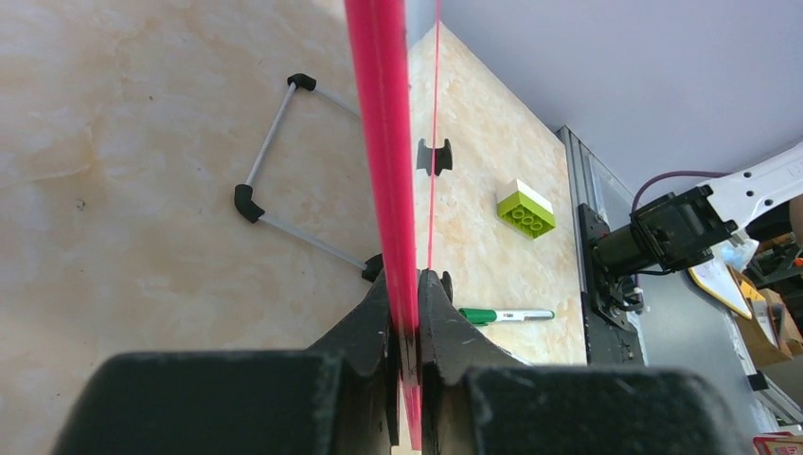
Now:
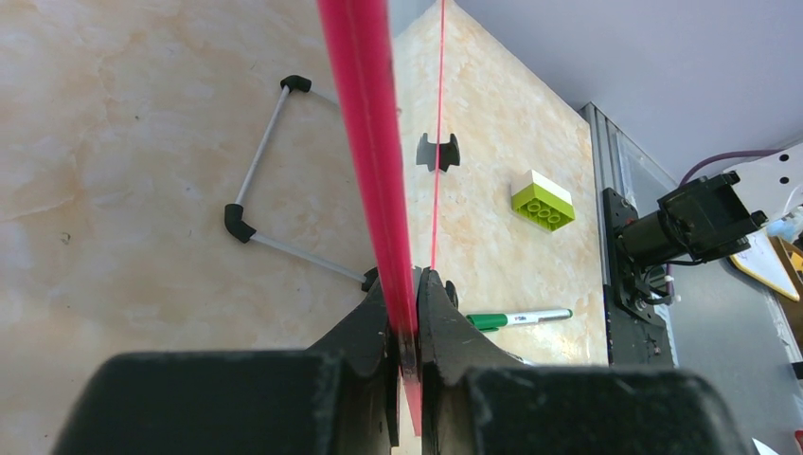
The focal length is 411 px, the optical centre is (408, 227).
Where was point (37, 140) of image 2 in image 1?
[55, 110]
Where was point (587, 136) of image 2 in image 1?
[563, 155]
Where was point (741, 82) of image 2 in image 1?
[699, 113]
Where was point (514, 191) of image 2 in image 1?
[499, 198]
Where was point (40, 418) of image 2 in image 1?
[53, 377]
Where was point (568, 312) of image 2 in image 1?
[551, 313]
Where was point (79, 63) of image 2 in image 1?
[96, 42]
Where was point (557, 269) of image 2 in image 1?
[539, 274]
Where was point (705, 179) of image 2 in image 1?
[679, 193]
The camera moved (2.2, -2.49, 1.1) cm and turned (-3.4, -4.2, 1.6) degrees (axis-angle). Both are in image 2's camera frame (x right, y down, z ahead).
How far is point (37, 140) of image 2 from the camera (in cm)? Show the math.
Same point in image 1: (55, 110)
Lens distortion: small
With the camera's turn undone = (55, 110) rotated by (3.4, 4.2, -1.6) degrees = (96, 100)
Disparity in x = 96 - 37 = 59 px
Pixels from centre = 96 - 408 = -312 px
Depth = (focal length × move right - pixels from centre × move ahead) / disparity = (411 × 2.2 - (-312) × 1.1) / 59 = (904.2 - (-343.2)) / 59 = 1247.4 / 59 = 21.1 cm
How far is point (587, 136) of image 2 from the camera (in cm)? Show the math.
Same point in image 1: (563, 155)
Lens distortion: small
With the camera's turn undone = (563, 155) rotated by (3.4, 4.2, -1.6) degrees = (598, 122)
Disparity in y = 122 - 136 = -14 px
Pixels from centre = 122 - 227 = -105 px
Depth = (focal length × move down - pixels from centre × move ahead) / disparity = (411 × (-2.49) - (-105) × 1.1) / (-14) = (-1023.39 - (-115.5)) / (-14) = -907.89 / (-14) = 64.8 cm
